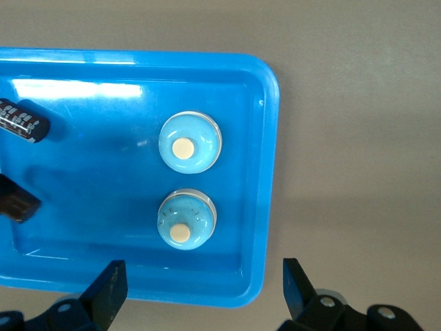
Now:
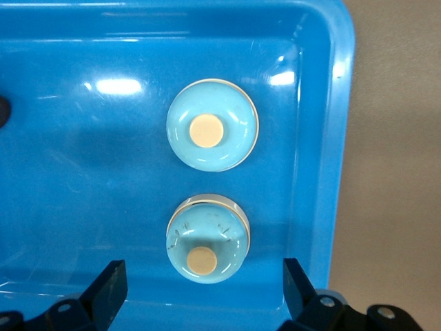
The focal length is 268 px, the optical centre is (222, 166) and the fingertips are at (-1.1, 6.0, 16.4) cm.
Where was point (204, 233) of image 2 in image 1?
[182, 215]
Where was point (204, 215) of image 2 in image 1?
[182, 203]
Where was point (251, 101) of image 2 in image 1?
[215, 126]
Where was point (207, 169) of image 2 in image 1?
[185, 172]
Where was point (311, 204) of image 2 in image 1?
[253, 195]
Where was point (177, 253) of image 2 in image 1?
[164, 228]
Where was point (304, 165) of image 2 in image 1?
[250, 169]
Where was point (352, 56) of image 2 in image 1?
[278, 102]
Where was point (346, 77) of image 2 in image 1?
[275, 115]
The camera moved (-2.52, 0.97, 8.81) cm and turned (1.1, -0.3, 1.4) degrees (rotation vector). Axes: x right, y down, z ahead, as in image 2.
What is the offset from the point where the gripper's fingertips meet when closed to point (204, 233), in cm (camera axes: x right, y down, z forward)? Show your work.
Match in image 1: (182, 215)
Lens distortion: small
Corrected for the turn = (182, 215) rotated by (-1.1, 0.3, -1.4) degrees = (185, 221)
Shift in x = 185 - 204 = -19 px
Pixels from centre = 185 - 222 = -37 px
Depth = (focal length * move right - pixels from centre * move ahead) / shift = (268 * (-2.52) - (-37) * 8.81) / (-19) = (-675.36 - (-325.97)) / (-19) = -349.39 / (-19) = 18.4 cm
Right of the camera = (x - centre x) * depth / focal length = (204 - 222) * 18.4 / 268 = -1.2 cm
Down from the camera = (y - centre y) * depth / focal length = (233 - 166) * 18.4 / 268 = 4.6 cm
Offset = (right, down, depth) - fingertips = (-1.2, 4.6, 18.4) - (-1.1, 6.0, 16.4) = (-0.1, -1.4, 2.0) cm
Would the fingertips close on that exact spot? no
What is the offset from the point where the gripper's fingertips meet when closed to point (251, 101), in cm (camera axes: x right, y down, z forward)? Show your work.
Match in image 1: (215, 126)
Lens distortion: small
Corrected for the turn = (215, 126) rotated by (-1.1, 0.3, -1.4) degrees = (216, 131)
Shift in x = 216 - 251 = -35 px
Pixels from centre = 216 - 222 = -6 px
Depth = (focal length * move right - pixels from centre * move ahead) / shift = (268 * (-2.52) - (-6) * 8.81) / (-35) = (-675.36 - (-52.86)) / (-35) = -622.5 / (-35) = 17.8 cm
Right of the camera = (x - centre x) * depth / focal length = (251 - 222) * 17.8 / 268 = 1.9 cm
Down from the camera = (y - centre y) * depth / focal length = (101 - 166) * 17.8 / 268 = -4.3 cm
Offset = (right, down, depth) - fingertips = (1.9, -4.3, 17.8) - (-1.1, 6.0, 16.4) = (3.0, -10.3, 1.4) cm
Would the fingertips close on that exact spot? no
